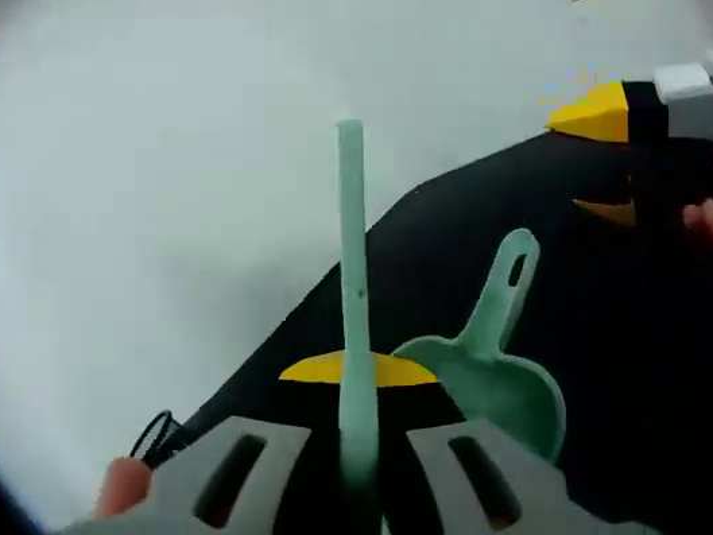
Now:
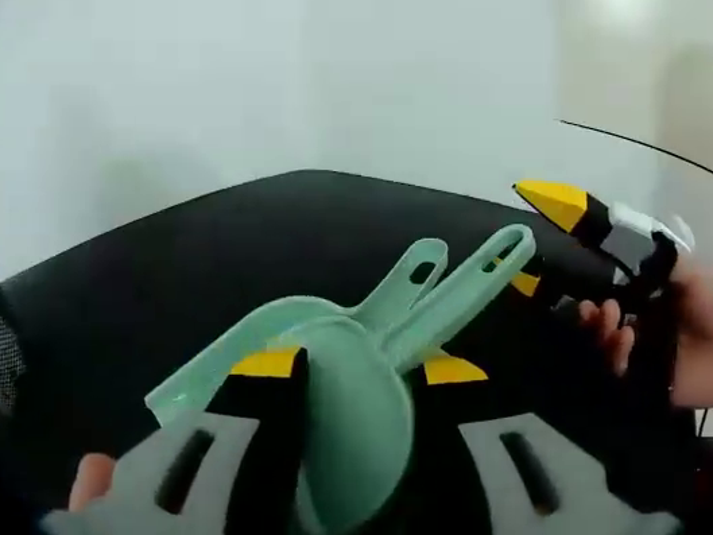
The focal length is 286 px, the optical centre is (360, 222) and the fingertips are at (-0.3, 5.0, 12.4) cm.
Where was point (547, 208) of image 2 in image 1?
[588, 130]
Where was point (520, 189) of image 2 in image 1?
[554, 125]
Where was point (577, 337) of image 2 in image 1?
[692, 251]
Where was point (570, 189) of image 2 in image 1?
[599, 92]
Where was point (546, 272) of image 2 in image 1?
[636, 193]
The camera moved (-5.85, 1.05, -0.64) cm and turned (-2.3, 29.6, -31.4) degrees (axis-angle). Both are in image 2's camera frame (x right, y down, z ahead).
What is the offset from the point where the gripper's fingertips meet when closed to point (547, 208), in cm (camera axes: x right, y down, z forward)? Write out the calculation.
Same point in image 1: (588, 130)
Lens distortion: noticeable, but triangulation still works here
Without the rotation = (588, 130) rotated by (2.3, -29.6, 31.4) degrees = (424, 209)
Shift in x = 424 − 547 = -123 px
Pixels from centre = 424 − 360 = 64 px
Depth = (focal length × move right − pixels from centre × move ahead) / shift = (286 × (-5.85) − 64 × (-0.64)) / (-123) = (-1673.1 − (-40.96)) / (-123) = -1632.14 / (-123) = 13.3 cm
Right of the camera ≈ 10.4 cm
Down from the camera ≈ -0.8 cm
Offset = (right, down, depth) − fingertips = (10.4, -0.8, 13.3) − (-0.3, 5.0, 12.4) = (10.7, -5.8, 0.9) cm
If I closed now, would that point be between the fingertips? no
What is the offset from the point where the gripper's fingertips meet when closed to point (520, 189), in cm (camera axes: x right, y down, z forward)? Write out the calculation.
Same point in image 1: (554, 125)
Lens distortion: noticeable, but triangulation still works here
Without the rotation = (554, 125) rotated by (2.3, -29.6, 31.4) degrees = (408, 192)
Shift in x = 408 − 520 = -112 px
Pixels from centre = 408 − 360 = 48 px
Depth = (focal length × move right − pixels from centre × move ahead) / shift = (286 × (-5.85) − 48 × (-0.64)) / (-112) = (-1673.1 − (-30.72)) / (-112) = -1642.38 / (-112) = 14.7 cm
Right of the camera ≈ 9.4 cm
Down from the camera ≈ -1.9 cm
Offset = (right, down, depth) − fingertips = (9.4, -1.9, 14.7) − (-0.3, 5.0, 12.4) = (9.7, -6.9, 2.3) cm
If I closed now, would that point be between the fingertips? no
